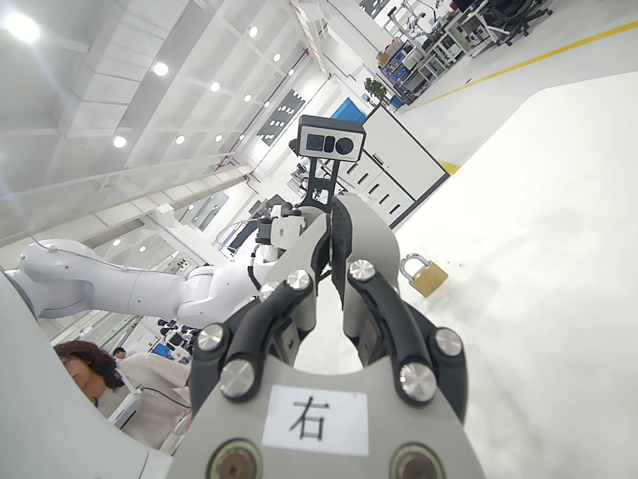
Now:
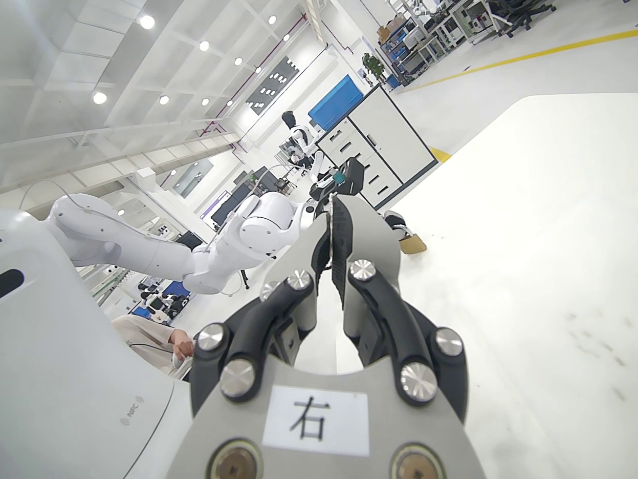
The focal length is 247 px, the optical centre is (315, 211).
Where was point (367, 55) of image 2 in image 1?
[368, 79]
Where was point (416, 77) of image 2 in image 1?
[418, 95]
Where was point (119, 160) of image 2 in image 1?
[139, 198]
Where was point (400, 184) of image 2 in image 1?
[412, 201]
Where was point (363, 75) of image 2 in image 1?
[367, 98]
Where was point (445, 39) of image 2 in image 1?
[443, 56]
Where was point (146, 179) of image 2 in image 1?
[165, 215]
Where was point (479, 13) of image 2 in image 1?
[474, 27]
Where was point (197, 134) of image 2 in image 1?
[212, 169]
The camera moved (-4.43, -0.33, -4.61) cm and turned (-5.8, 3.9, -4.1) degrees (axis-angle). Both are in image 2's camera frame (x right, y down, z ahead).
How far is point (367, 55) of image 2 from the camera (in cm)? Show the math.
Match in image 1: (368, 79)
Lens distortion: small
Without the rotation = (368, 79) rotated by (5.8, -3.9, 4.1) degrees = (364, 51)
Shift in y = 51 - 55 = -4 px, too small to triangulate
Estimated depth ≈ 548.6 cm
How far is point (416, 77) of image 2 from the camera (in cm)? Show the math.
Match in image 1: (418, 95)
Lens distortion: small
Without the rotation = (418, 95) rotated by (5.8, -3.9, 4.1) degrees = (413, 74)
Shift in x = 413 - 416 = -3 px, too small to triangulate
Estimated depth ≈ 553.7 cm
